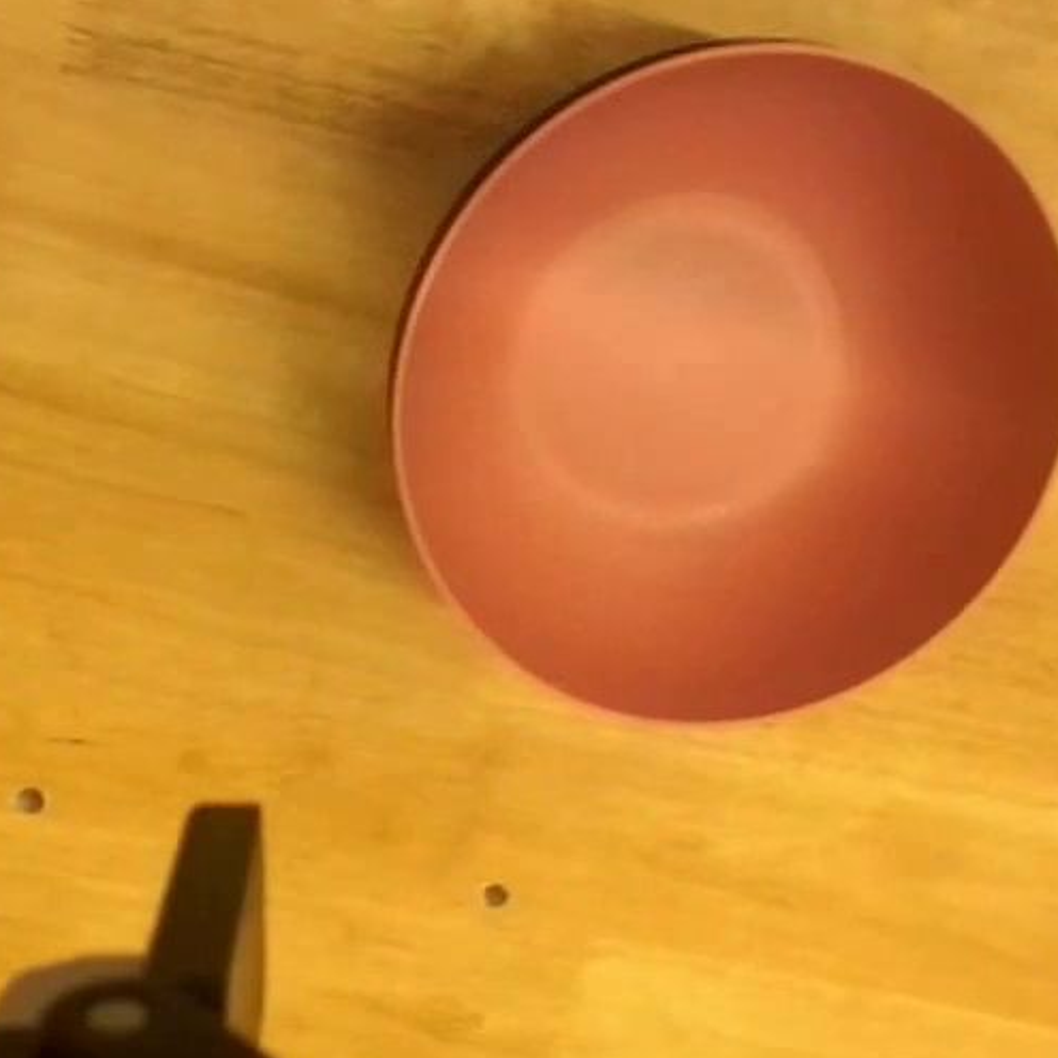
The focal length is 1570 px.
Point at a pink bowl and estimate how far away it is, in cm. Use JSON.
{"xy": [738, 364], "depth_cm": 45.7}
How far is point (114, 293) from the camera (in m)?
0.444
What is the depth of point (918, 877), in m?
0.545
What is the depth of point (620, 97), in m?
0.404
